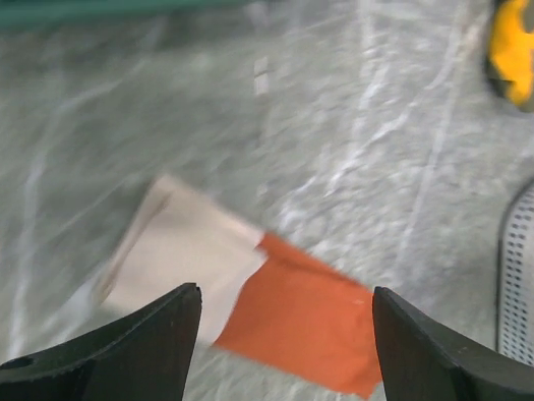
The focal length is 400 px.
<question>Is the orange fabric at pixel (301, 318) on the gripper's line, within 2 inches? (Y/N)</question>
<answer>N</answer>
